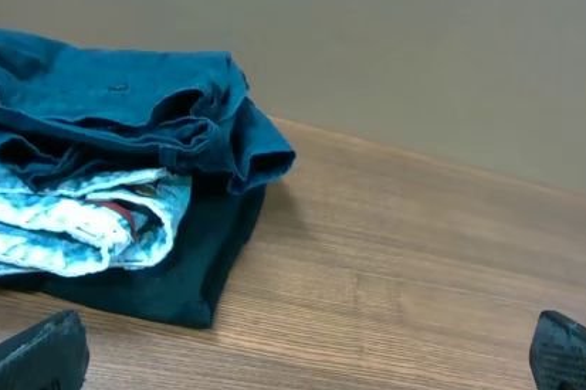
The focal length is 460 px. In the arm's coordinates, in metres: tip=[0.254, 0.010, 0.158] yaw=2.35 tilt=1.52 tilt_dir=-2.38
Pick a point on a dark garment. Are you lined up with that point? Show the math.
Dark garment: at (71, 112)
Where the gripper would land, going straight down: below the image
Error right in the image ≈ -0.140 m
Error up in the image ≈ 0.211 m
Image right, in the arm's axes = (cos(yaw), sin(yaw)) = (cos(2.35), sin(2.35)) = (-0.703, 0.711)
Image up, in the arm's axes = (-sin(yaw), cos(yaw)) = (-0.711, -0.703)
Move = error right × image right + error up × image up = -0.140 × (-0.703, 0.711) + 0.211 × (-0.711, -0.703) = (-0.052, -0.248) m
Goal = tip + move = (0.254, 0.010) + (-0.052, -0.248) = (0.202, -0.238) m
Length of the move = √((-0.052)² + (-0.248)²) = 0.253 m
Lined up (within 0.02 m)? 0.253 ≥ 0.02, so no
